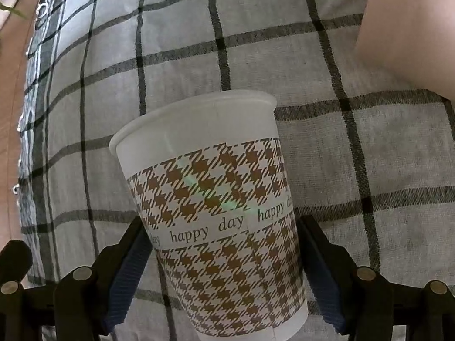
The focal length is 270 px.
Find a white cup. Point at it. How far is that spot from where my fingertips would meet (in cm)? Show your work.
Where the fingertips would meet: pixel (225, 224), depth ≈ 12.9 cm
White cup: pixel (203, 163), depth ≈ 7.9 cm
Ahead = object depth - fingertip depth = 7.9 - 12.9 = -5.0 cm
Right of the fingertips ≈ -0.7 cm
Down from the fingertips ≈ -3.3 cm
Straight-line distance = √(ahead² + right² + down²) = √((-5.0)² + (-0.7)² + (-3.3)²) = 6.0 cm
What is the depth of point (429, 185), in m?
0.101
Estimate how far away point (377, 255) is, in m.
0.106
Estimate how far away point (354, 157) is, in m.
0.118
